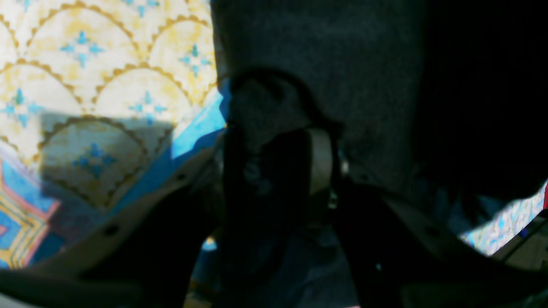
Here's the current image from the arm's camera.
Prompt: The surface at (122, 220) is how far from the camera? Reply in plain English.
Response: The z-distance from the camera to the surface at (122, 220) is 6.1 cm.

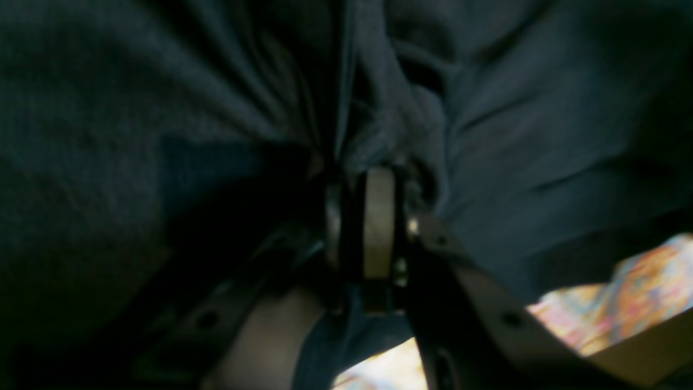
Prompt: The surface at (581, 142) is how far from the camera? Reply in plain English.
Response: The z-distance from the camera to the surface at (581, 142) is 15.8 cm.

